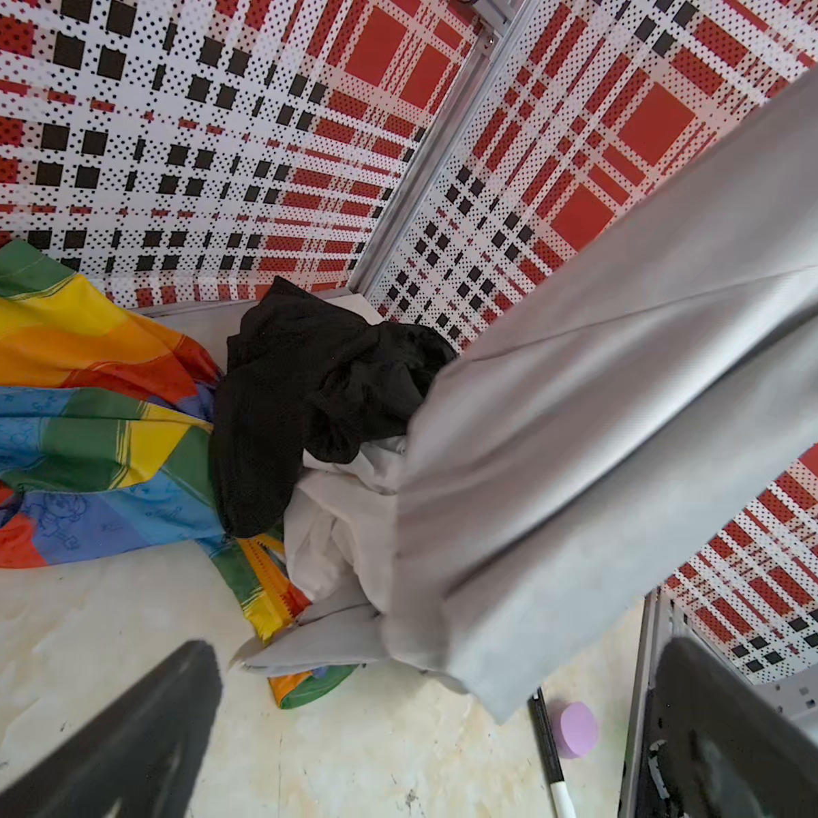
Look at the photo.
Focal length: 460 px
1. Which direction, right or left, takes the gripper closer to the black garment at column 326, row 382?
left
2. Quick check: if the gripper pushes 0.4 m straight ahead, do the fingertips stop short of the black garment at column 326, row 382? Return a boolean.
false
